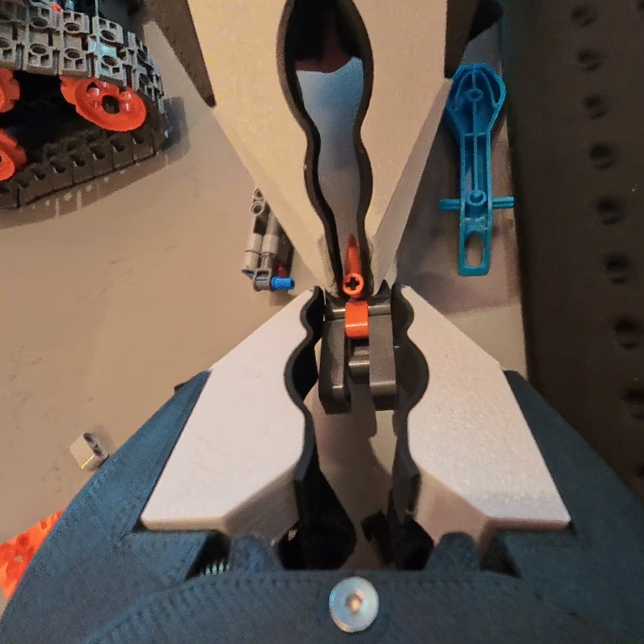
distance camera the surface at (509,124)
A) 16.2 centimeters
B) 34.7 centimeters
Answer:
A
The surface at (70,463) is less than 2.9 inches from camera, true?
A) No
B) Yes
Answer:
A
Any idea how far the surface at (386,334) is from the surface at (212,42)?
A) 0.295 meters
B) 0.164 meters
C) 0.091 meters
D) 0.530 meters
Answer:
C
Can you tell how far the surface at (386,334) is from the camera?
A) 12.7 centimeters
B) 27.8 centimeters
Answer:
A
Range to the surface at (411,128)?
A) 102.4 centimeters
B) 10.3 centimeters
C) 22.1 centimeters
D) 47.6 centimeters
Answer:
B
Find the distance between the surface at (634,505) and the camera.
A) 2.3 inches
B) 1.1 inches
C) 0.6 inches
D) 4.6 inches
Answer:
A
